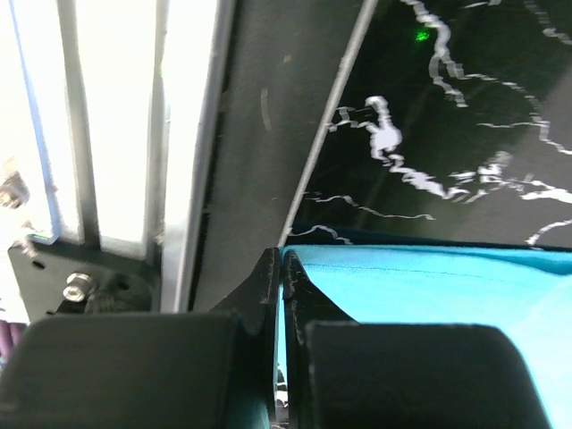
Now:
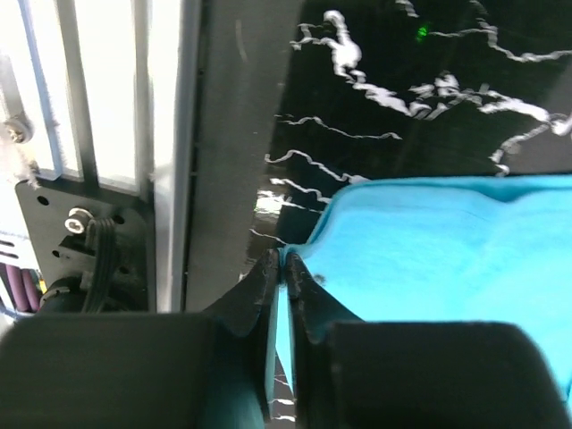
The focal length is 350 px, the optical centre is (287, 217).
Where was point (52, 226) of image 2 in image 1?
[47, 289]
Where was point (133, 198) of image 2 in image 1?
[139, 264]
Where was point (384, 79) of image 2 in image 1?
[423, 164]
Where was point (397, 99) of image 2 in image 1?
[435, 184]
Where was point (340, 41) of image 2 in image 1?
[381, 126]
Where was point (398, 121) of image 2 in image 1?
[433, 204]
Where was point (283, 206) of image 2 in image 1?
hidden
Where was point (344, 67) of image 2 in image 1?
[382, 151]
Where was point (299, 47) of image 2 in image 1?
[335, 129]
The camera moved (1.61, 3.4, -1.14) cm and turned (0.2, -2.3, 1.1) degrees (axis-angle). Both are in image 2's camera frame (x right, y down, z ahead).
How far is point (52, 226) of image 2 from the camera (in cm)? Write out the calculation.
In image 1: (47, 289)
Lens distortion: small
Corrected for the turn = (47, 289) rotated by (-0.2, 2.3, -1.1) degrees = (68, 293)
Shift in y = 293 - 226 = 67 px
Pixels from centre = 293 - 217 = 76 px
Depth = (focal length × move down - pixels from centre × move ahead) / shift = (350 × 3.4 - 76 × (-1.14)) / 67 = (1190 - (-86.64)) / 67 = 1276.64 / 67 = 19.1 cm
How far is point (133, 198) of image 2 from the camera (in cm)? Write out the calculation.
In image 1: (139, 264)
Lens distortion: small
Corrected for the turn = (139, 264) rotated by (-0.2, 2.3, -1.1) degrees = (156, 267)
Shift in y = 267 - 198 = 69 px
Pixels from centre = 267 - 217 = 50 px
Depth = (focal length × move down - pixels from centre × move ahead) / shift = (350 × 3.4 - 50 × (-1.14)) / 69 = (1190 - (-57)) / 69 = 1247 / 69 = 18.1 cm
